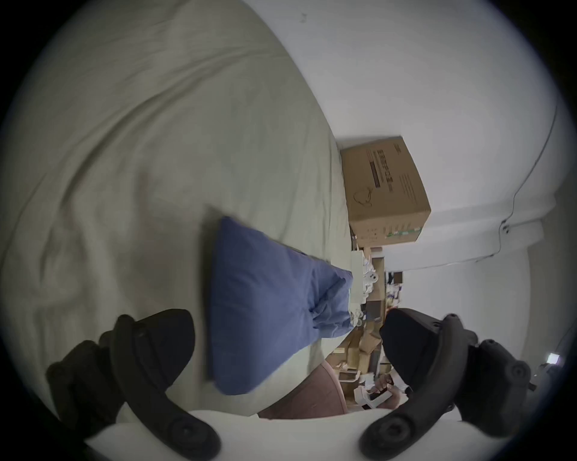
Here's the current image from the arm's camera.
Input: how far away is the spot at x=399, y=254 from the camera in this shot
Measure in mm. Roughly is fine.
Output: 2679 millimeters
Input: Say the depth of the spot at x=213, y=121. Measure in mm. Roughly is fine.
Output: 157 millimeters
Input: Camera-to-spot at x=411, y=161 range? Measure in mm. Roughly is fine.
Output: 828 millimeters
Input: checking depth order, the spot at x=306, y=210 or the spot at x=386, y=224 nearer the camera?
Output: the spot at x=306, y=210
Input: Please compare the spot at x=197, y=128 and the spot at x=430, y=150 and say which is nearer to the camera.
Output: the spot at x=197, y=128
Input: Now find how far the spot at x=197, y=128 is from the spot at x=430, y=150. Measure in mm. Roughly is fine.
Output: 1533 millimeters
